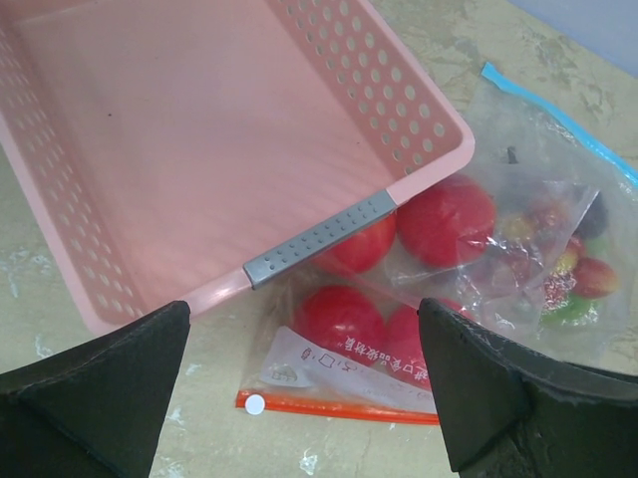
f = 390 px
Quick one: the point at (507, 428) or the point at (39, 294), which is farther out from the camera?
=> The point at (39, 294).
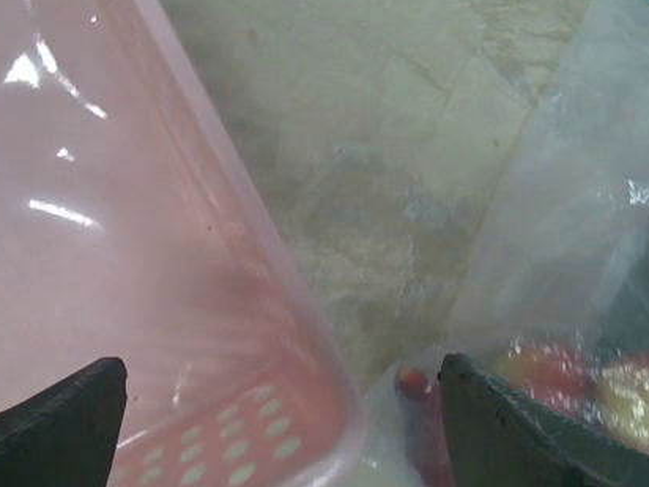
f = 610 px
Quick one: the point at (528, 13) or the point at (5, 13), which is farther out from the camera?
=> The point at (528, 13).
